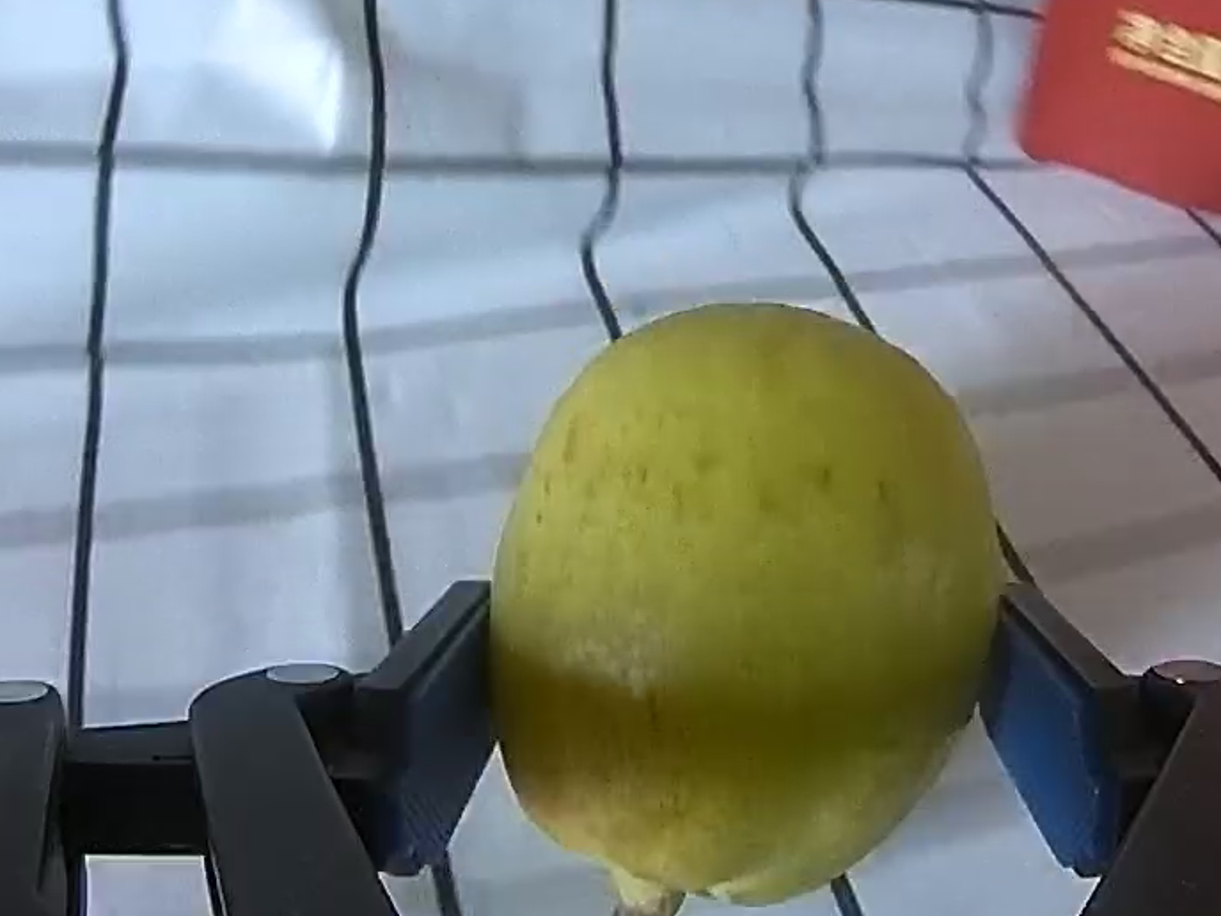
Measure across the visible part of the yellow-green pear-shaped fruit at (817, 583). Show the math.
Real size ≈ 5.1 cm
Endpoints: (490, 669), (1000, 536)
Size in the image = √((1000 − 490)² + (669 − 536)²) = 527 px
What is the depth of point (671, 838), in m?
0.114
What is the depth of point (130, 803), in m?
0.083
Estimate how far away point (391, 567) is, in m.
0.193
